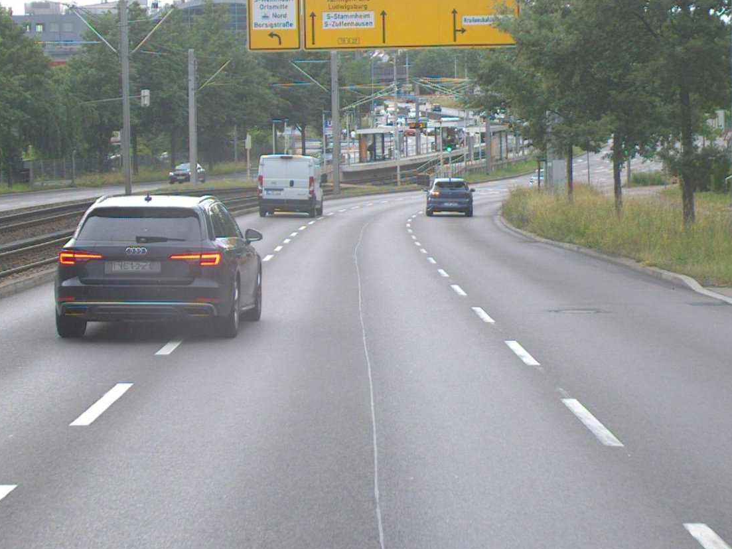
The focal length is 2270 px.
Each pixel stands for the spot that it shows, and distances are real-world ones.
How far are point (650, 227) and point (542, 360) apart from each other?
88.2ft

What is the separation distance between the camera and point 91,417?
48.8ft

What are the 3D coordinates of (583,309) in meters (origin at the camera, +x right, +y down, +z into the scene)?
(2.61, 0.42, 27.35)

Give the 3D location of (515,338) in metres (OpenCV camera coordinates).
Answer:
(1.48, 0.62, 22.51)

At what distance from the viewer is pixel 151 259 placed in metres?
21.0

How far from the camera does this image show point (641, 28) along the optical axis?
145 ft

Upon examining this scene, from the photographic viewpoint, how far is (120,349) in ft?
68.7

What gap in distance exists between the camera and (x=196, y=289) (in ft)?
68.9

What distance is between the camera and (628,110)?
176 ft

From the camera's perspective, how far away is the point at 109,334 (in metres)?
22.8

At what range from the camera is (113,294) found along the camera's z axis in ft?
68.9

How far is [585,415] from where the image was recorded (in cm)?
1509

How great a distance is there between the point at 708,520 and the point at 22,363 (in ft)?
31.6

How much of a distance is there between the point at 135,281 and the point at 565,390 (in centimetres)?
564

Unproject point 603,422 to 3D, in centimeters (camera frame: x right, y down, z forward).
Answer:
(152, 94, 1457)
